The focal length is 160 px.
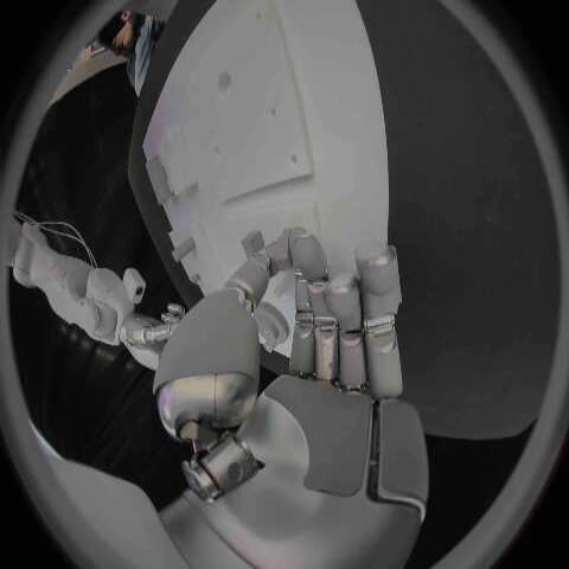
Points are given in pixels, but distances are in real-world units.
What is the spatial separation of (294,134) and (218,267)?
0.20 meters

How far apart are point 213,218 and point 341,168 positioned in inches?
6.37

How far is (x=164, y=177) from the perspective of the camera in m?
0.18

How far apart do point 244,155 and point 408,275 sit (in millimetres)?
153

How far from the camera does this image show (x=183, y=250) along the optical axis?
0.21 m

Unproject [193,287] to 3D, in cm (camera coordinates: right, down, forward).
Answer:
(-25.4, 0.4, 40.0)

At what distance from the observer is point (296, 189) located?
116 mm

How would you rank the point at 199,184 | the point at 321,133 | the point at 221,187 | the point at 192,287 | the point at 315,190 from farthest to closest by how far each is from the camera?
the point at 192,287, the point at 199,184, the point at 221,187, the point at 315,190, the point at 321,133

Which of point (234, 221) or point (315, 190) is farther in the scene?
point (234, 221)

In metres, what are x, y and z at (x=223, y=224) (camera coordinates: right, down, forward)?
(-0.076, -0.060, 0.183)

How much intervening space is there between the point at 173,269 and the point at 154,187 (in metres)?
0.32

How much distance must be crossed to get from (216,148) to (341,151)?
0.379 ft

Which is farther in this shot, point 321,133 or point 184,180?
point 184,180

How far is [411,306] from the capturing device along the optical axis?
0.11 metres

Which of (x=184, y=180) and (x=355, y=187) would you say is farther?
(x=184, y=180)

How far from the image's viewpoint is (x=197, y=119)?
118 mm

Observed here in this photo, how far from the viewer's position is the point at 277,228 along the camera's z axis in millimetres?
135

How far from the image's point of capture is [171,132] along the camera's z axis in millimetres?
127

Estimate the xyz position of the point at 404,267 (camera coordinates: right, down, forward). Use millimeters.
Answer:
(91, -11, 102)

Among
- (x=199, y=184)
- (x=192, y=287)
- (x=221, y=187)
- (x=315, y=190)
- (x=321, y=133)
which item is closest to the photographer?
(x=321, y=133)

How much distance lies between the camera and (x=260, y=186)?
0.12 metres

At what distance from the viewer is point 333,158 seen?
91mm

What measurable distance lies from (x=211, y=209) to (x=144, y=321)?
229mm
